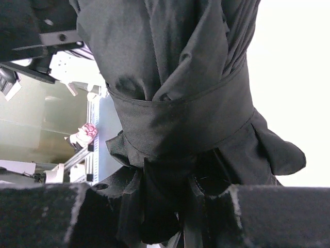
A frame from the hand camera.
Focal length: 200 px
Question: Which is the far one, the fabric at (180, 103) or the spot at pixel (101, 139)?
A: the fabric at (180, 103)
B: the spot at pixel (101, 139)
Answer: B

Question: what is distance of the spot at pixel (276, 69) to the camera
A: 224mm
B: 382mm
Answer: B

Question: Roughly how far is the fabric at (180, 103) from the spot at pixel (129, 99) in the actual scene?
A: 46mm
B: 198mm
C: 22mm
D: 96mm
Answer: C

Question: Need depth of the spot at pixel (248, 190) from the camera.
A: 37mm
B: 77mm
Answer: A

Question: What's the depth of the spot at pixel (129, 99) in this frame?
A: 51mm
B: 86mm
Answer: B

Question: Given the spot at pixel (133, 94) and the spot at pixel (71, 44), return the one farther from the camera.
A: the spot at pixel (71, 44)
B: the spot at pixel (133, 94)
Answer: A

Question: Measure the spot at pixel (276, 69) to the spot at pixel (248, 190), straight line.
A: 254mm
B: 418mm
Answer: B

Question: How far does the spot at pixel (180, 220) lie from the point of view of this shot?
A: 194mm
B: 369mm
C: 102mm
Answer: C

